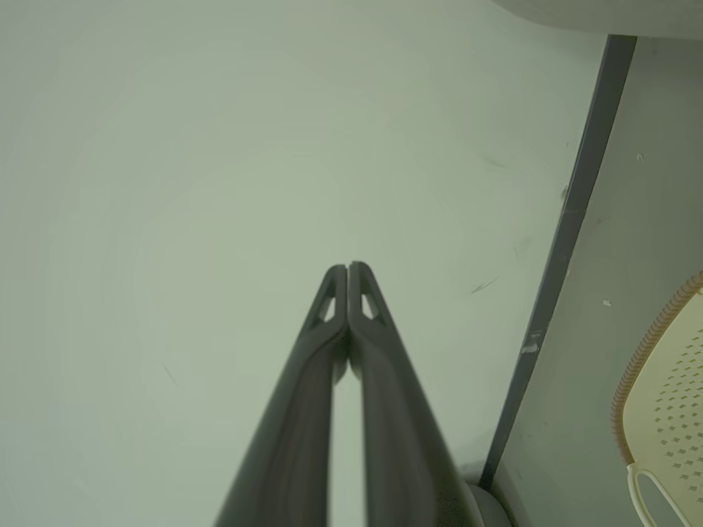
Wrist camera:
Can you tell how far the point at (679, 500) is from the camera? (Unit: inches) Use a full sentence.
=> In camera coordinates, the point at (679, 500) has a depth of 15.6 inches.
What's the camera's distance to the point at (523, 454)? (Unit: inches) Use a full sentence.
=> The camera sees the point at (523, 454) at a depth of 33.9 inches.
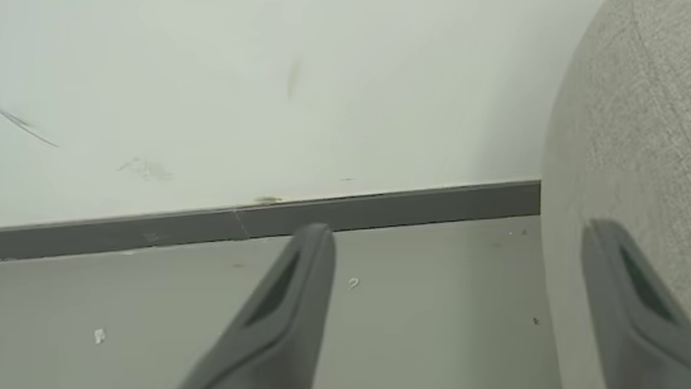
Can you tell how far the point at (452, 126) is from the camera? (Unit: inches) Use a full sentence.
=> In camera coordinates, the point at (452, 126) has a depth of 21.8 inches.
What's the camera's distance to the dark skirting strip at (122, 233)? (Unit: inches) Use a full sentence.
=> The camera sees the dark skirting strip at (122, 233) at a depth of 26.6 inches.
